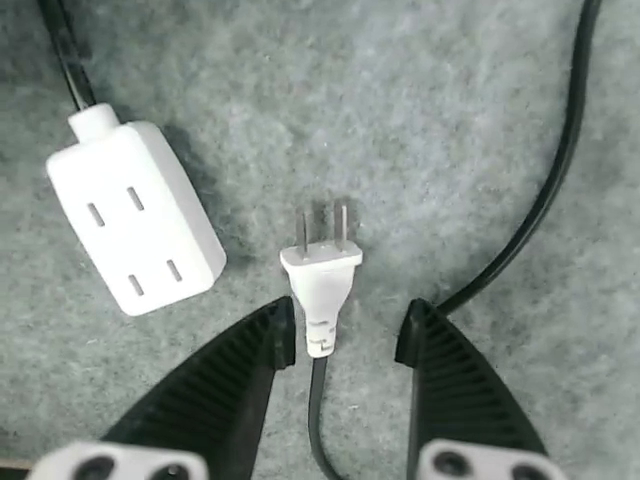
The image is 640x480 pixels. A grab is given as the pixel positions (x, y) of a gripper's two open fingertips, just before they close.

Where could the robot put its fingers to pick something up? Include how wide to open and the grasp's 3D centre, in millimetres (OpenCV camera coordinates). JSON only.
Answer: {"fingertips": [[55, 212], [215, 151]], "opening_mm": 52, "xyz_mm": [-57, -17, 131]}

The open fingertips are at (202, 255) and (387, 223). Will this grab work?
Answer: No

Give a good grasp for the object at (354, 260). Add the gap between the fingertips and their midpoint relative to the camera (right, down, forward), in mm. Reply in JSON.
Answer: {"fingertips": [[264, 297], [396, 274]], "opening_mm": 44, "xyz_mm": [0, 15, 149]}

